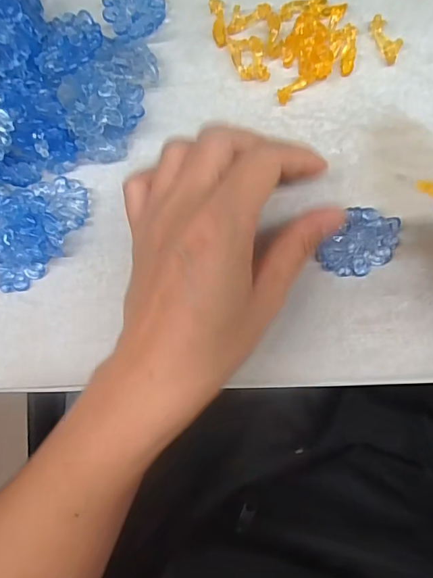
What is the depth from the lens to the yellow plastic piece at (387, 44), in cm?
21.7
